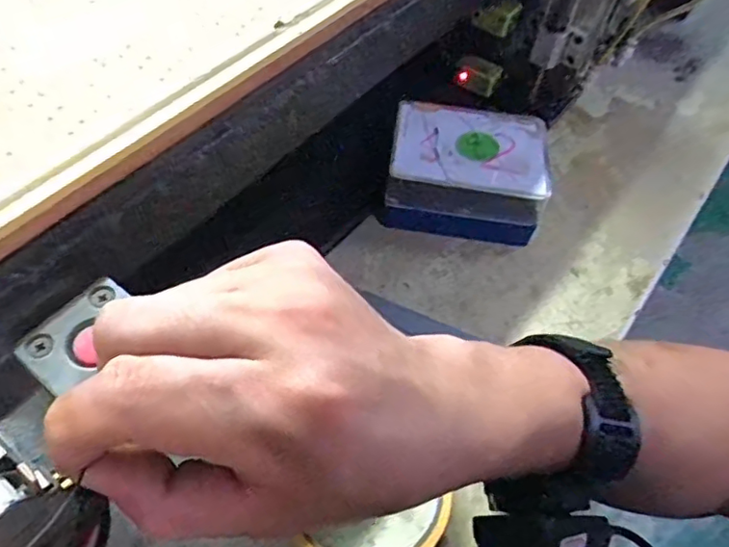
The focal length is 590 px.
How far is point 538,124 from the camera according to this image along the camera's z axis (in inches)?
16.96

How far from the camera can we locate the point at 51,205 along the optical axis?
0.649 ft

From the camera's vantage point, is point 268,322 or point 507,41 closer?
point 268,322

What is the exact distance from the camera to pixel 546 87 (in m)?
0.45

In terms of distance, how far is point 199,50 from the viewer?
245mm

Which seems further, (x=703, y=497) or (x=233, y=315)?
(x=703, y=497)

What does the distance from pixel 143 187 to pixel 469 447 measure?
0.15 metres

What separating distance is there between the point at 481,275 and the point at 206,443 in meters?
0.29

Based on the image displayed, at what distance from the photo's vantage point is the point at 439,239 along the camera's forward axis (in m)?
0.43

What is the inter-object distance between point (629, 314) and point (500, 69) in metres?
0.20

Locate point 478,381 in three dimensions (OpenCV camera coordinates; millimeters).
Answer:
(43, 41, 226)

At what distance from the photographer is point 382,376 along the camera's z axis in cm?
17.6

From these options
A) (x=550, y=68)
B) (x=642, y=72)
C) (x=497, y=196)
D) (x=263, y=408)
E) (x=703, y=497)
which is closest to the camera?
(x=263, y=408)

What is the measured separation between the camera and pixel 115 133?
21.1cm

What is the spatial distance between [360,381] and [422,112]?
0.30 m

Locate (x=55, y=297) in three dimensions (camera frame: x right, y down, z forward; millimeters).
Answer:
(-112, 9, 207)

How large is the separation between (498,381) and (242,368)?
0.12m

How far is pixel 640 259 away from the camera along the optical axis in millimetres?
429

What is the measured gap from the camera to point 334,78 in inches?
11.12

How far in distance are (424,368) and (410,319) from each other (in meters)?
0.18

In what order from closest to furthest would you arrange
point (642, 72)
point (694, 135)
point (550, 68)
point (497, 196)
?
1. point (497, 196)
2. point (550, 68)
3. point (694, 135)
4. point (642, 72)

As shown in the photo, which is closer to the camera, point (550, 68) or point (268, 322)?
point (268, 322)

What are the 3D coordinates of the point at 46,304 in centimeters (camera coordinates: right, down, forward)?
(-11.4, 1.1, 20.5)
